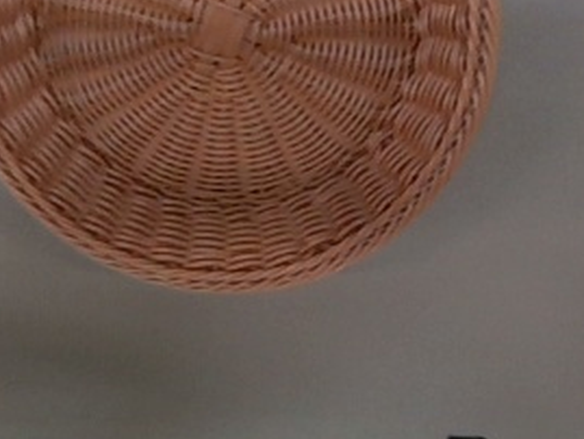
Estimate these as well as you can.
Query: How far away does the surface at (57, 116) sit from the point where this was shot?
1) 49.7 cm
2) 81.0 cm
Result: 1)
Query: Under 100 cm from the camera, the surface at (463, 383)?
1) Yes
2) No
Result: 1)
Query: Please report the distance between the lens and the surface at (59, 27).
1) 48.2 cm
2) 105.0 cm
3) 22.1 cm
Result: 1)
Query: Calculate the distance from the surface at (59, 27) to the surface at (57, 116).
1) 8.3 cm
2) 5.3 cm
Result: 2)
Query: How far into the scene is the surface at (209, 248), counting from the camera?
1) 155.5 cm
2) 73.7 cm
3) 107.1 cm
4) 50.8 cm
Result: 4)
